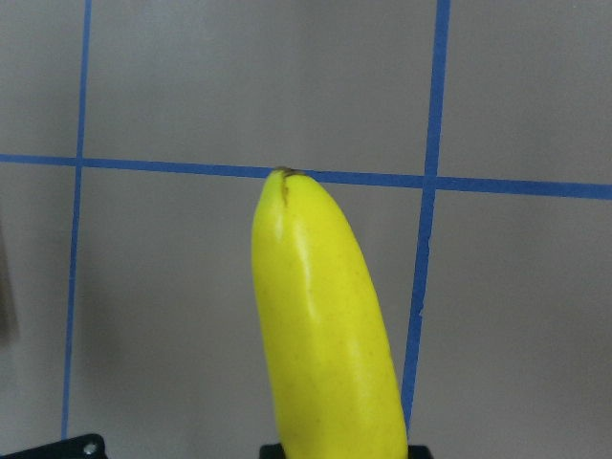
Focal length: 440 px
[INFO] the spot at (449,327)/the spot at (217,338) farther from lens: the spot at (217,338)
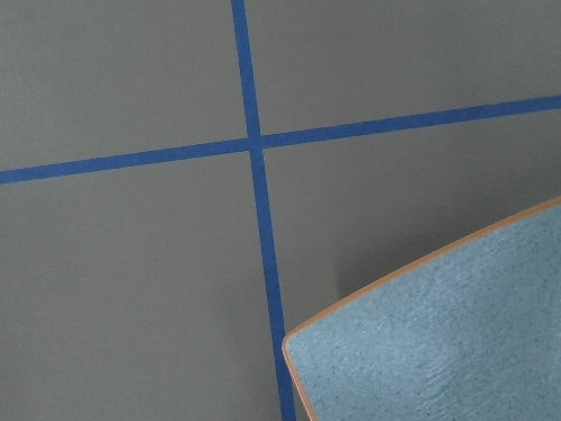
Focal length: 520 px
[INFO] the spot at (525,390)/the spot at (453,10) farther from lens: the spot at (453,10)
